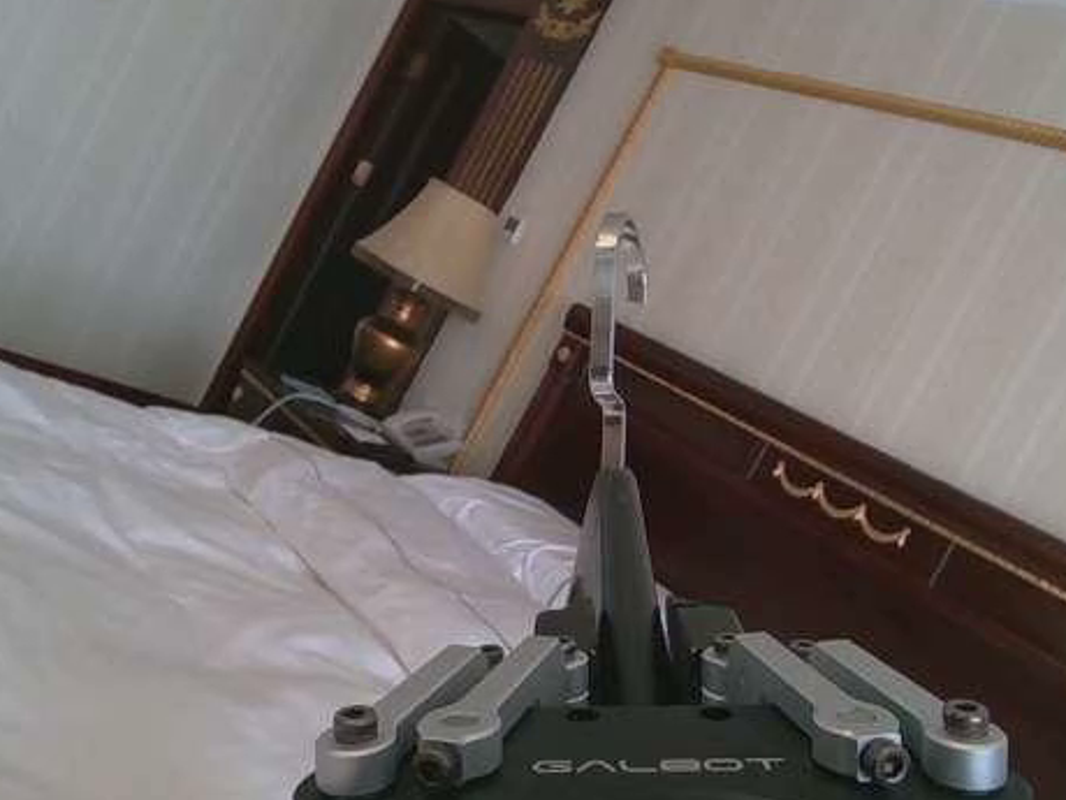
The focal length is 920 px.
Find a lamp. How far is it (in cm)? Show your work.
Location: (434, 249)
Endpoints: (350, 355), (483, 204)
Apparent size = sqrt((483 - 350)^2 + (355 - 204)^2) = 201 px
Actual size: about 61.7 cm
Depth = focal length * actual size / apparent size = 920 * 61.7 / 201 = 282.4 cm
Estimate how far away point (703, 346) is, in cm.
240.2
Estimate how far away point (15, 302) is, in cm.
326.8
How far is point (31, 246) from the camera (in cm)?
323.6
